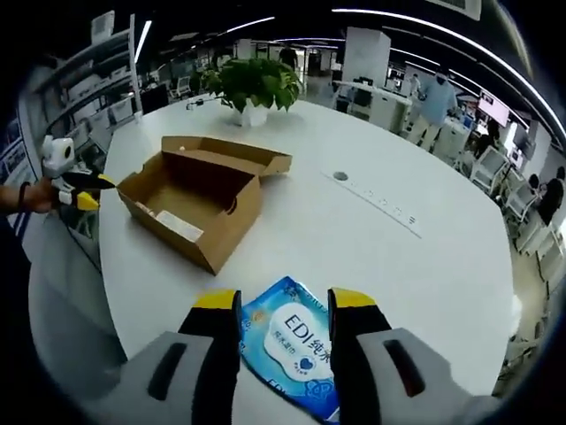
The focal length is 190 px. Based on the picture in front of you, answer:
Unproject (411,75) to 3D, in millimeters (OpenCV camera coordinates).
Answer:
(3536, -3705, 3214)

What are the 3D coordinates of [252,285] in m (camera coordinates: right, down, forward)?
(-0.047, 0.114, 0.261)

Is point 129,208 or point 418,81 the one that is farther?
point 418,81

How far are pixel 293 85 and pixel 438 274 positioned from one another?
2.463 feet

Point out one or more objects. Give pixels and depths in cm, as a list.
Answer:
- open shoe box (196, 205): 37.1 cm

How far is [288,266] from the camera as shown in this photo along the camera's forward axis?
0.938 feet

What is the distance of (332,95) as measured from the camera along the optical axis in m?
3.844

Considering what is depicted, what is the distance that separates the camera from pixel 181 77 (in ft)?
12.314

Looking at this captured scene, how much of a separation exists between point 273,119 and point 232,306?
31.80 inches

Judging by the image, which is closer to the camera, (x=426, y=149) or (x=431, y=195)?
(x=431, y=195)

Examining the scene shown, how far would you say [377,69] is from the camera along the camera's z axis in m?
3.450

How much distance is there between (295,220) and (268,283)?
137 mm

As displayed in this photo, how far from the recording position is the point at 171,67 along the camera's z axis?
3.424 metres

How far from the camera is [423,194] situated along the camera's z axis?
43.2cm

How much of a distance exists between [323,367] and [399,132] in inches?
137.95

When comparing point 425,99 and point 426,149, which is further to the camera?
point 426,149

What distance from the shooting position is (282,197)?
398 millimetres

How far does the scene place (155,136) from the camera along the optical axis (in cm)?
70.0
